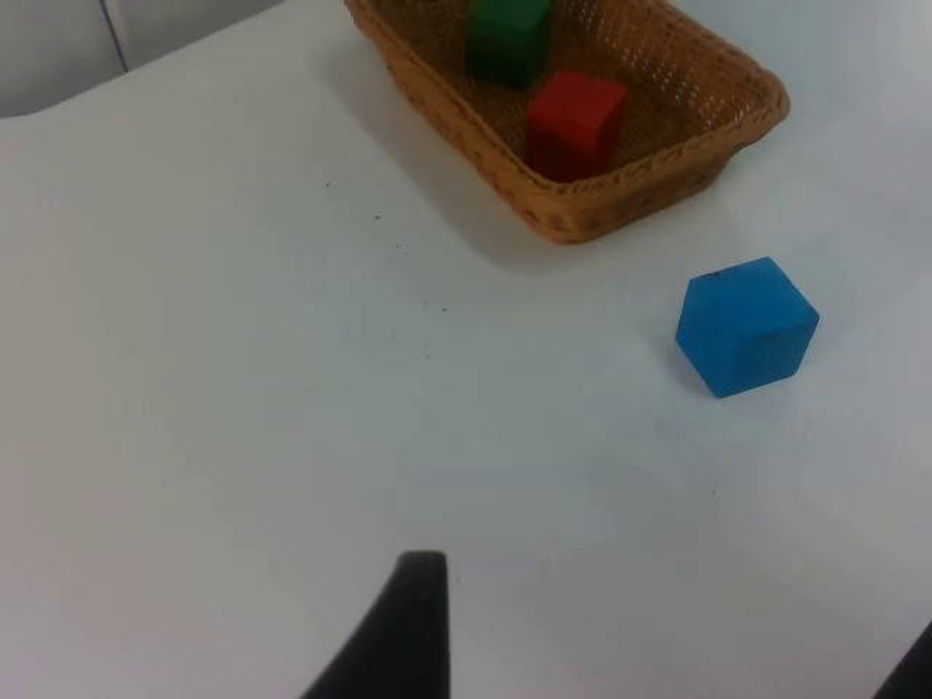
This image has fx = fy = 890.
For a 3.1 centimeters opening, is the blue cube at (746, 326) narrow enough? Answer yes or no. No
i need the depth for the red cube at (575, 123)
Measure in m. I'd say 0.556 meters.
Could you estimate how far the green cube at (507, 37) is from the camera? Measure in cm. I'd say 63.2 centimeters.
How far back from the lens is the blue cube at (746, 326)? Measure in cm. Maybe 46.3 centimeters.
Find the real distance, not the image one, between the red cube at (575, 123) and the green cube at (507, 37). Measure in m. Close to 0.118 meters.
